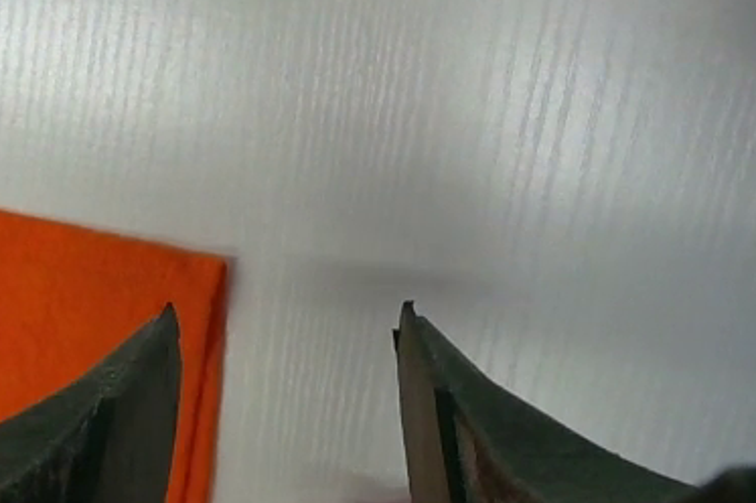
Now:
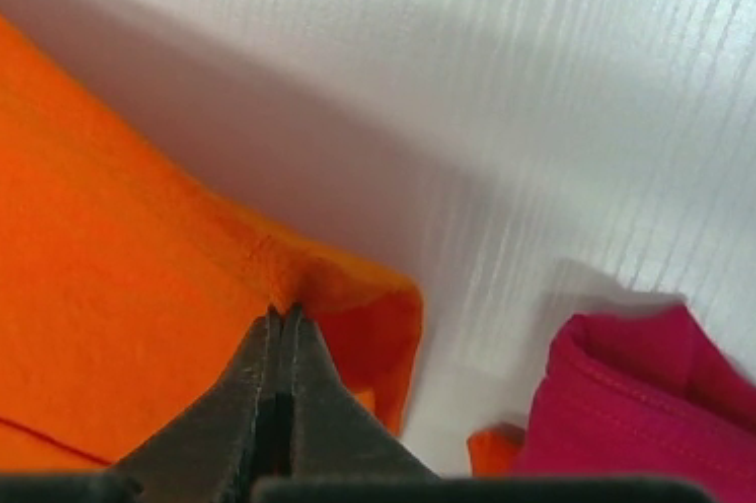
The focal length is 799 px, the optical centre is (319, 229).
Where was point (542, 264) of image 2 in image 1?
[298, 473]
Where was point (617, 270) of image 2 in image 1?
[370, 472]
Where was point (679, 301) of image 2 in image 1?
hidden
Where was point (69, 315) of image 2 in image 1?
out of view
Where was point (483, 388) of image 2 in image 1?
out of view
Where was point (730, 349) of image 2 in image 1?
out of view
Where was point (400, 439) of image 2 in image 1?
out of view
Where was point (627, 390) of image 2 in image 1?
out of view
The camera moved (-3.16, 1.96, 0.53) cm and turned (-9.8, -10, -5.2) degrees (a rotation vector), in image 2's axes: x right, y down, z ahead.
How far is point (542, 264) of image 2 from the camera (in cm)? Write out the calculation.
Same point in image 1: (298, 473)
Lens distortion: small
Corrected for the turn = (298, 473) rotated by (9.8, 10, 5.2) degrees = (421, 334)
Shift in x = 421 - 542 = -121 px
Pixels from centre = 421 - 319 = 102 px
Depth = (focal length × move right - pixels from centre × move ahead) / shift = (799 × (-3.16) - 102 × 0.53) / (-121) = (-2524.84 - 54.06) / (-121) = -2578.9 / (-121) = 21.3 cm
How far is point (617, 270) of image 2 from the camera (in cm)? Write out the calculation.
Same point in image 1: (370, 472)
Lens distortion: small
Corrected for the turn = (370, 472) rotated by (9.8, 10, 5.2) degrees = (493, 342)
Shift in x = 493 - 617 = -124 px
Pixels from centre = 493 - 319 = 174 px
Depth = (focal length × move right - pixels from centre × move ahead) / shift = (799 × (-3.16) - 174 × 0.53) / (-124) = (-2524.84 - 92.22) / (-124) = -2617.06 / (-124) = 21.1 cm
